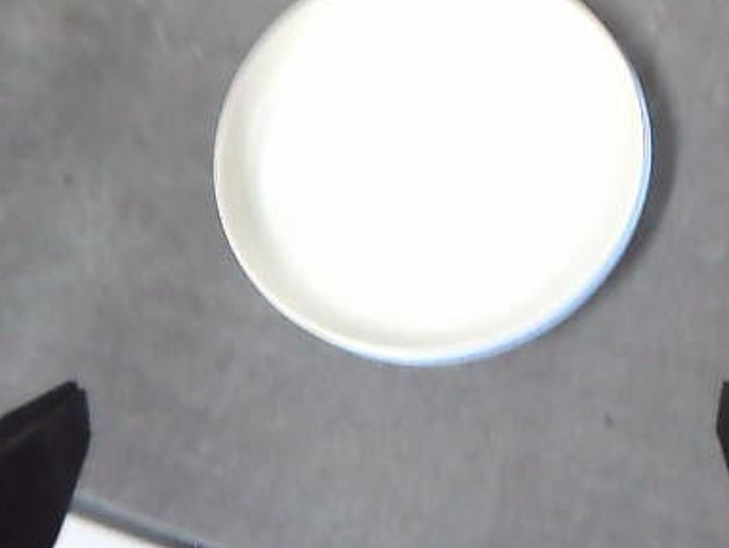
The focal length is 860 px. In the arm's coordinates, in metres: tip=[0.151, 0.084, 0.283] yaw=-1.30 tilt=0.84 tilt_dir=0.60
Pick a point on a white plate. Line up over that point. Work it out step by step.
White plate: pixel (432, 147)
Going straight down, the gripper lands at: (613, 522)
Gap right in the image ≈ -0.071 m
Gap up in the image ≈ 0.173 m
Image right, in the arm's axes = (cos(yaw), sin(yaw)) = (cos(-1.30), sin(-1.30)) = (0.267, -0.964)
Image up, in the arm's axes = (-sin(yaw), cos(yaw)) = (0.964, 0.267)
Move = gap right · image right + gap up · image up = -0.071 · (0.267, -0.964) + 0.173 · (0.964, 0.267) = (0.148, 0.115) m
Target = tip + move = (0.151, 0.084) + (0.148, 0.115) = (0.299, 0.199) m
Length of the move = √(0.148² + 0.115²) = 0.187 m
Lined up before the move (within 0.02 m)? 0.187 ≥ 0.02, so no
